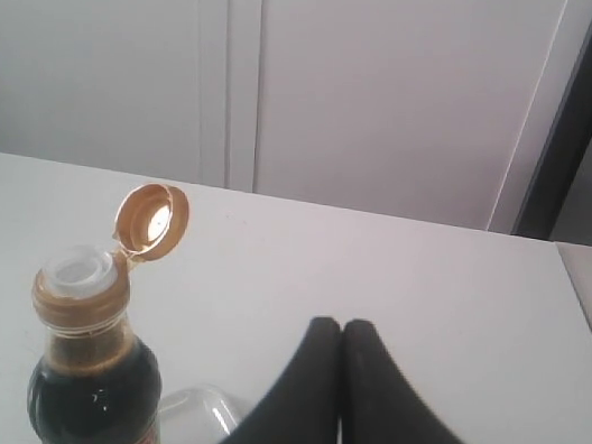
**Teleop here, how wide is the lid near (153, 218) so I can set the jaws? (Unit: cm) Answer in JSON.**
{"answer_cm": 3.8}

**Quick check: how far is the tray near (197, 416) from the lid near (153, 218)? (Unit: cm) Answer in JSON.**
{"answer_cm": 26.0}

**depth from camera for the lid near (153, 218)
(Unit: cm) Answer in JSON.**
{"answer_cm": 27.9}

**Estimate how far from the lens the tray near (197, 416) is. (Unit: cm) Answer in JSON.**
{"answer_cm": 47.3}

